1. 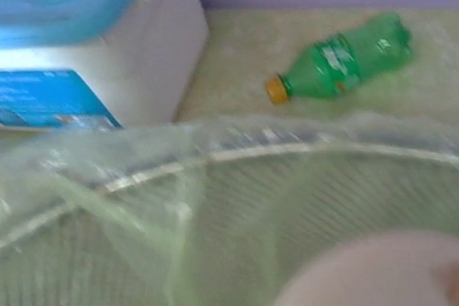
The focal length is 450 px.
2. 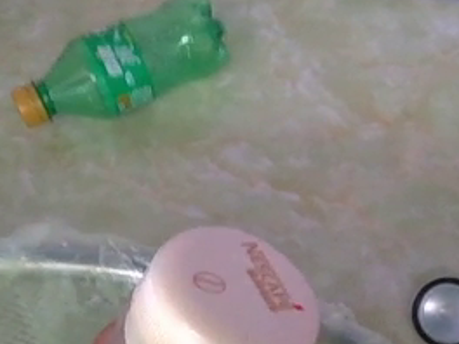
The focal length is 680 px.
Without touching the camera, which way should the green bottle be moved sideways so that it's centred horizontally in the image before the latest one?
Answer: left
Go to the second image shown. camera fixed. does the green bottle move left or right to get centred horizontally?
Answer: right
